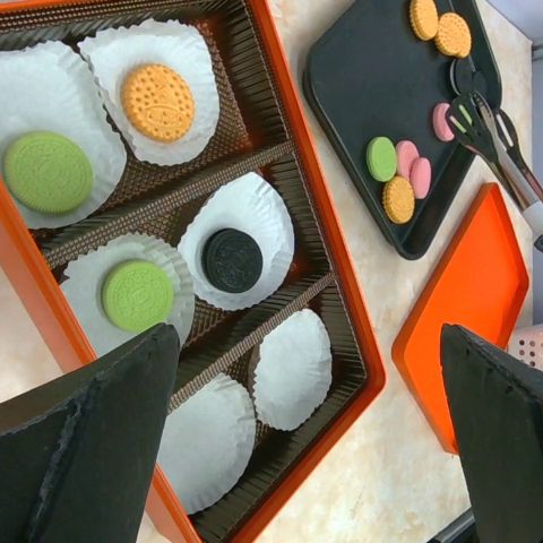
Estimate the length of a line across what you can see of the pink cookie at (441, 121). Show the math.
True size ≈ 4.2 cm
Edges: (439, 104), (445, 140)
Size in the image = √((445 − 439)² + (140 − 104)²) = 36 px
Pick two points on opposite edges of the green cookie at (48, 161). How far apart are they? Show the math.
True size ≈ 4.4 cm
Edges: (48, 132), (48, 214)
Size in the image = 214 − 132 = 82 px
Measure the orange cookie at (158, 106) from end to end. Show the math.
True size ≈ 4.8 cm
Edges: (158, 65), (158, 140)
Size in the image = 140 − 65 = 75 px
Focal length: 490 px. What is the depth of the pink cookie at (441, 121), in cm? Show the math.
Depth = focal length × true size / size in the image = 490 × 4.2 / 36 = 57.2 cm
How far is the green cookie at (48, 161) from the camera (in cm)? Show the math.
Depth = focal length × true size / size in the image = 490 × 4.4 / 82 = 26.3 cm
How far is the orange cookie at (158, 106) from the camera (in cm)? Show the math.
Depth = focal length × true size / size in the image = 490 × 4.8 / 75 = 31.4 cm
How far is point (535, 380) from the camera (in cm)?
9.7
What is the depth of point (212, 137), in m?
0.342
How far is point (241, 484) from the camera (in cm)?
34.5
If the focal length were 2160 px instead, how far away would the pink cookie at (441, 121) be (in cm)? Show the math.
Depth = focal length × true size / size in the image = 2160 × 4.2 / 36 = 252.0 cm
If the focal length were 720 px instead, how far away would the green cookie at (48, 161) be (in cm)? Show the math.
Depth = focal length × true size / size in the image = 720 × 4.4 / 82 = 38.6 cm
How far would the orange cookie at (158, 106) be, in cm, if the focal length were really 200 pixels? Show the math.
Depth = focal length × true size / size in the image = 200 × 4.8 / 75 = 12.8 cm
